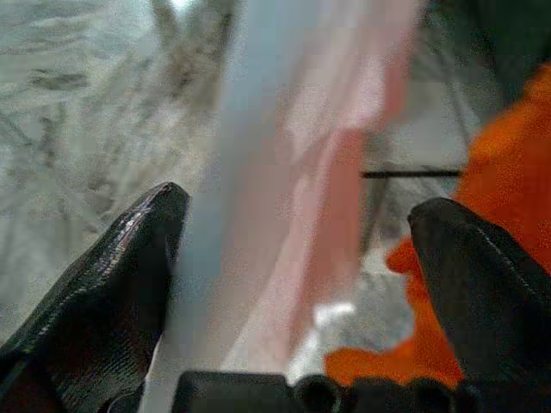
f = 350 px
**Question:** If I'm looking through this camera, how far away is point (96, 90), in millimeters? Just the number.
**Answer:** 1040

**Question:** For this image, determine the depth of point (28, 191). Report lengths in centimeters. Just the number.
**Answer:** 91.0

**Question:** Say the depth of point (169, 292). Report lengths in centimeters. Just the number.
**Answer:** 7.7

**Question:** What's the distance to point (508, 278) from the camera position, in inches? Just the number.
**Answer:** 2.5

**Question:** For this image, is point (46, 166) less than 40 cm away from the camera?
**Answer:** no

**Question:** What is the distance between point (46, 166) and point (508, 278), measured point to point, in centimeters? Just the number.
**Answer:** 109.7

